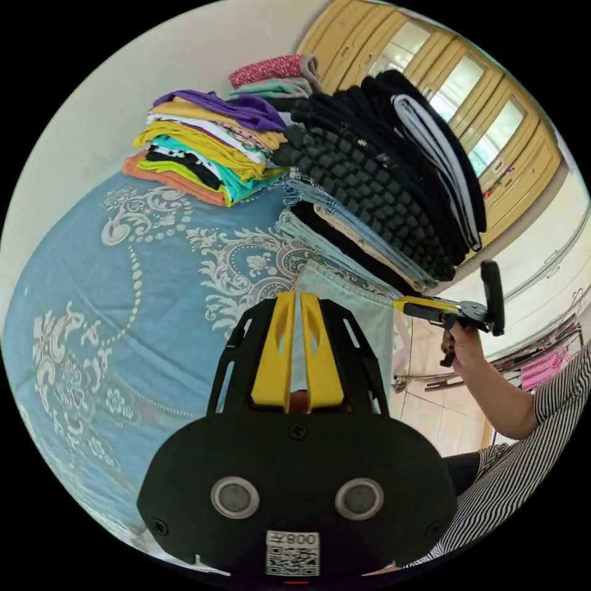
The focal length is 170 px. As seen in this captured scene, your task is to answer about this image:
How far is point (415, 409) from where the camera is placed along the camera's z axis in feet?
3.000

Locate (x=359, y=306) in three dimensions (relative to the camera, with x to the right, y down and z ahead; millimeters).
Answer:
(127, 12, 343)

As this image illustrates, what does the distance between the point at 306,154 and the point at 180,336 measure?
34.8 centimetres

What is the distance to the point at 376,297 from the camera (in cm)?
37.1

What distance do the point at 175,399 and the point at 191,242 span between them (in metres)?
0.262

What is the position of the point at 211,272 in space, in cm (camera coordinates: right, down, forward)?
(-14.4, -4.8, 26.6)

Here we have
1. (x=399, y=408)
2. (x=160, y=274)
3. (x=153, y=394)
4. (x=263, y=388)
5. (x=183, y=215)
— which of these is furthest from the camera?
(x=399, y=408)

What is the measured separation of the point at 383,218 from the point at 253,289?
253 mm

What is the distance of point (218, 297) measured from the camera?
0.255 meters

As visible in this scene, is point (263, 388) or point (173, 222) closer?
point (263, 388)

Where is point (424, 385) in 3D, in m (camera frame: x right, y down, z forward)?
(0.947, 0.629, 0.993)

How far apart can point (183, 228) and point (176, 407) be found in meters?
0.314

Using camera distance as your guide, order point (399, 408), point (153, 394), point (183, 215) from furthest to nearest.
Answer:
1. point (399, 408)
2. point (183, 215)
3. point (153, 394)

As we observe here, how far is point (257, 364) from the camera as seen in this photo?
7.4cm

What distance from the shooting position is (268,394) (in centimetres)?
6.3

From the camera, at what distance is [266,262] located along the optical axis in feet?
1.025

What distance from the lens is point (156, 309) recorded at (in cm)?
21.0

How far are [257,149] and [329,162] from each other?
0.131 meters

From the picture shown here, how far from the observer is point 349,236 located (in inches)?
12.81

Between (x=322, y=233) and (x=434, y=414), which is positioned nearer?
(x=322, y=233)

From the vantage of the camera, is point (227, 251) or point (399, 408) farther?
point (399, 408)

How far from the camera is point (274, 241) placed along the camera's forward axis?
1.118 ft

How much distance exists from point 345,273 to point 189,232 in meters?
0.337
